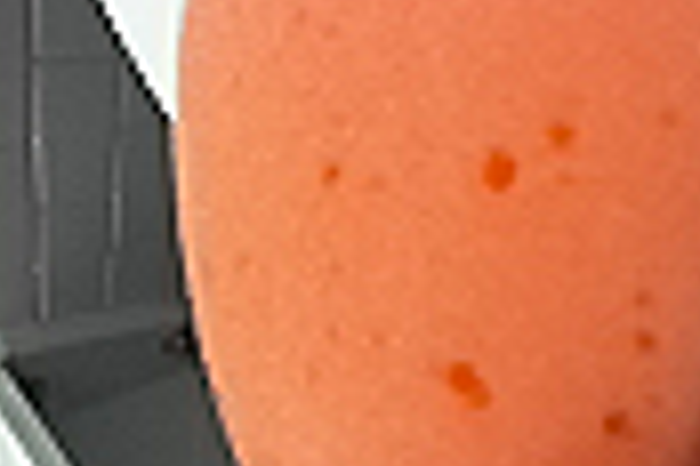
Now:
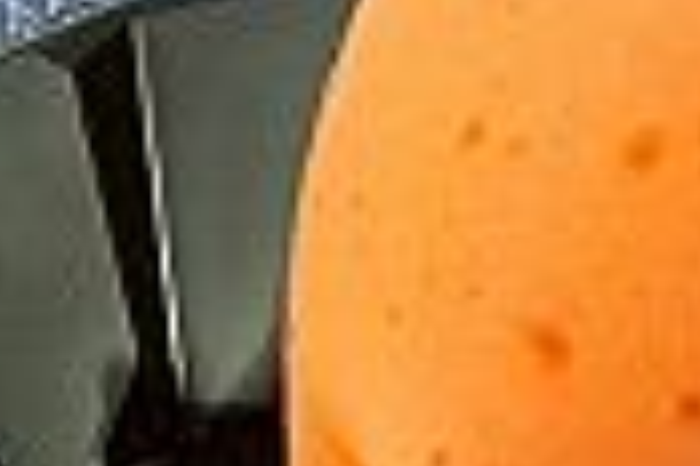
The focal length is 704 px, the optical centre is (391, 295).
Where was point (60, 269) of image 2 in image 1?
out of view
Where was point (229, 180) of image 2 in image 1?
out of view
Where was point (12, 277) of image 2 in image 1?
out of view
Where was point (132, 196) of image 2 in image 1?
out of view
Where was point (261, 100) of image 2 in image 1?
out of view
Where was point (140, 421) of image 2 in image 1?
out of view
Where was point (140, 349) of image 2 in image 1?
out of view
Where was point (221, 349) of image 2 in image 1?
out of view
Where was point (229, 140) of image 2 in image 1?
out of view
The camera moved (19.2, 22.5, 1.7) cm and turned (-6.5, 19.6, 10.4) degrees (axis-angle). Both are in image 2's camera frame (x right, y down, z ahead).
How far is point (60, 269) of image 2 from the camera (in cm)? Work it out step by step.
Match in image 1: out of view, so can't triangulate
Estimated depth ≈ 45.2 cm
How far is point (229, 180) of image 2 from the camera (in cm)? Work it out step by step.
Match in image 1: out of view, so can't triangulate
Estimated depth ≈ 41.3 cm
